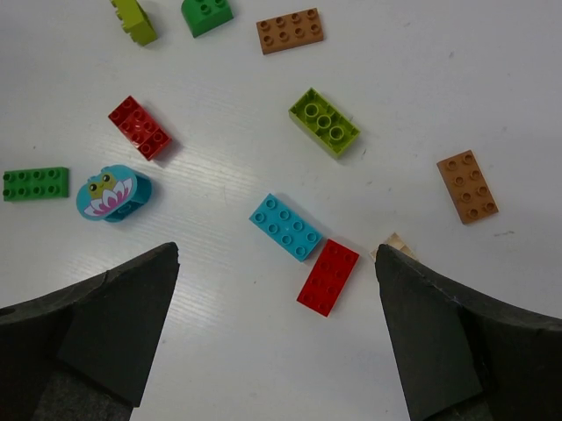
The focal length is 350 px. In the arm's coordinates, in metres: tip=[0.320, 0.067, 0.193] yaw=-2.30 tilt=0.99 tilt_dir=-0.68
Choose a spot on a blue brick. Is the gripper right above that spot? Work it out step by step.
Blue brick: pixel (285, 226)
Spot straight below the gripper: (299, 249)
Error right in the image: about -0.012 m
Error up in the image: about 0.021 m
Image right, in the arm's axes = (cos(yaw), sin(yaw)) = (cos(-2.30), sin(-2.30)) = (-0.666, -0.746)
Image up, in the arm's axes = (-sin(yaw), cos(yaw)) = (0.746, -0.666)
Move = error right * image right + error up * image up = -0.012 * (-0.666, -0.746) + 0.021 * (0.746, -0.666) = (0.024, -0.005) m
Goal = tip + move = (0.320, 0.067) + (0.024, -0.005) = (0.344, 0.062) m
Length of the move = sqrt(0.024^2 + (-0.005)^2) = 0.025 m
Lined up (within 0.02 m)? 0.025 >= 0.02, so no
